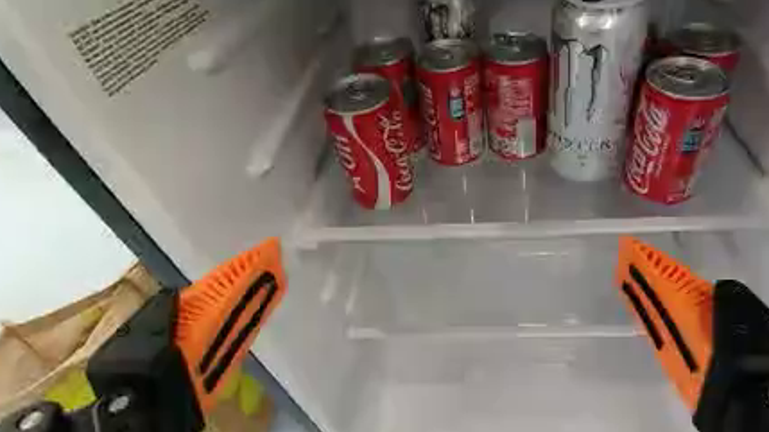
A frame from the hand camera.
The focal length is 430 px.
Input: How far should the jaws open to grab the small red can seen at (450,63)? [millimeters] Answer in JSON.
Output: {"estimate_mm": 51}
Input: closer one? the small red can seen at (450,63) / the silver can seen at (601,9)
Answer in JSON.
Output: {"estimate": "silver can"}
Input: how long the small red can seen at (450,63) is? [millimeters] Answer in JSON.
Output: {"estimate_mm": 108}
